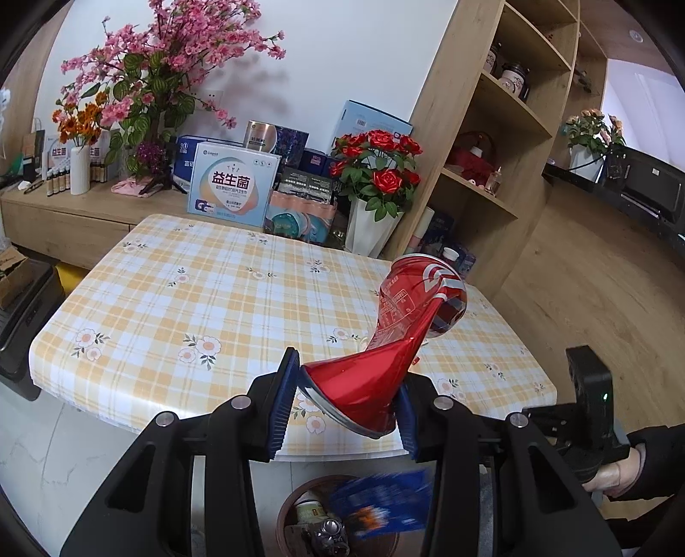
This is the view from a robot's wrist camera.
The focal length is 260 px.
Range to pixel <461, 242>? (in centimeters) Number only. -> 113.4
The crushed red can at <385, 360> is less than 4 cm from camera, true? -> no
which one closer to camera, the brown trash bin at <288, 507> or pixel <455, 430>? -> pixel <455, 430>
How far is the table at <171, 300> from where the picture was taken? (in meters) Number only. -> 0.396
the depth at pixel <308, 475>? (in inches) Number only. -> 25.0
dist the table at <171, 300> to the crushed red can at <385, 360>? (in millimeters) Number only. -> 434
